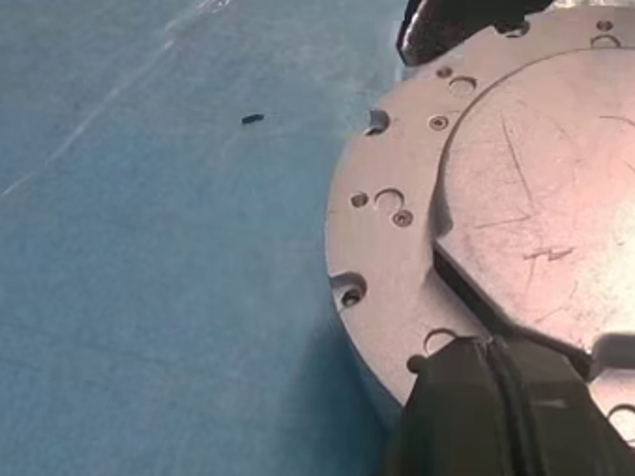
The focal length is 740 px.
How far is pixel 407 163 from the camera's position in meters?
0.127

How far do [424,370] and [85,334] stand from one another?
0.090 metres

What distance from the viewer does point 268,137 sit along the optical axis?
19.7cm

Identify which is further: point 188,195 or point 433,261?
point 188,195

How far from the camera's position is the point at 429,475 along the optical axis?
0.065 metres

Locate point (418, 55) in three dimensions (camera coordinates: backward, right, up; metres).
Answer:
(-0.151, 0.021, 0.037)

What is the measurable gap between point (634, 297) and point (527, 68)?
50mm

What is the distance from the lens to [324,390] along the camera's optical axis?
0.143m

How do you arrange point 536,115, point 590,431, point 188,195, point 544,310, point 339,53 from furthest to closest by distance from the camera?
point 339,53
point 188,195
point 536,115
point 544,310
point 590,431

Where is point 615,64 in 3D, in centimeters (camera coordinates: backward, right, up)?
(-12.6, 5.2, 3.1)

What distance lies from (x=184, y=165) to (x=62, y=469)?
82 millimetres

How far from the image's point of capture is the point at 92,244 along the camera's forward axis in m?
0.173

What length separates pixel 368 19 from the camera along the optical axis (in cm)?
23.7

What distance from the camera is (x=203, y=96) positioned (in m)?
0.210

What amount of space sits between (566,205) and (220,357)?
0.076 m

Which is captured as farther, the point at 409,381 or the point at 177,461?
the point at 177,461

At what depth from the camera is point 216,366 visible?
149 millimetres

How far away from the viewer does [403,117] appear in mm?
133

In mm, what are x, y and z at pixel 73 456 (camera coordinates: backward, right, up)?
(-137, -44, -40)

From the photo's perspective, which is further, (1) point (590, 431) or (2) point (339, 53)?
(2) point (339, 53)

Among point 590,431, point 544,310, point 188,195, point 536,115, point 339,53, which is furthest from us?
point 339,53

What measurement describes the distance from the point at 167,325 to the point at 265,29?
0.114 m

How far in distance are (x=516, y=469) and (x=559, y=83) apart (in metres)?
0.081
